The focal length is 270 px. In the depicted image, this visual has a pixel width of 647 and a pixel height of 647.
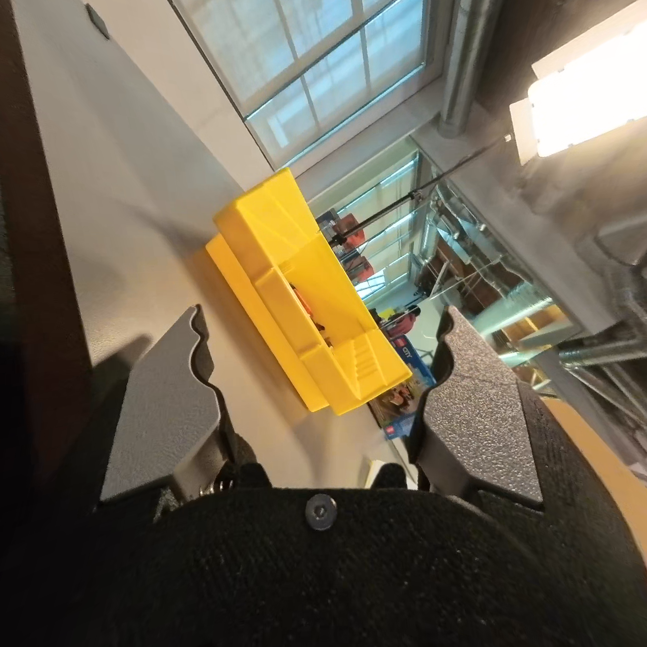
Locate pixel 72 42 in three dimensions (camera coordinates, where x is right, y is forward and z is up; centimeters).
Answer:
(-21.7, 23.4, 24.2)

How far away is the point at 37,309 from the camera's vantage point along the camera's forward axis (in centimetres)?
9.7

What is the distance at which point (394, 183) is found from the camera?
463.2 centimetres

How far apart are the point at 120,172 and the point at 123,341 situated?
0.477 feet

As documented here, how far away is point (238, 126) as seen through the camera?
8.644 ft

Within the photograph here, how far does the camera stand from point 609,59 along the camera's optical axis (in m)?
0.69

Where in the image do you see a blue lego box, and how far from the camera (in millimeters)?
[402,395], 567 millimeters

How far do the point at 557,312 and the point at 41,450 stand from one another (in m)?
4.96

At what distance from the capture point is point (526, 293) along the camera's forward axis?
3734 mm

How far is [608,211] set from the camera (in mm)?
2405

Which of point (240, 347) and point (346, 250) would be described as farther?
point (346, 250)

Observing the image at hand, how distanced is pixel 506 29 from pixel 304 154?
6.823 feet

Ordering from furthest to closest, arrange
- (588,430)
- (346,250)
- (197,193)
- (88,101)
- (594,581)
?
(346,250) → (588,430) → (197,193) → (88,101) → (594,581)

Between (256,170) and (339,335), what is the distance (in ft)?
10.70

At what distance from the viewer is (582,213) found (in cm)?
264.0

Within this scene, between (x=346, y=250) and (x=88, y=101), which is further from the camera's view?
(x=346, y=250)

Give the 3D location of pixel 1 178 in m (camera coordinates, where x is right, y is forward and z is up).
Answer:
(-0.149, 0.126, 0.067)

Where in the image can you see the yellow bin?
(308, 315)

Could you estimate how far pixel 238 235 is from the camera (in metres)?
0.23

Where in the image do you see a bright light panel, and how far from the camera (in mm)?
(588, 80), 724 mm
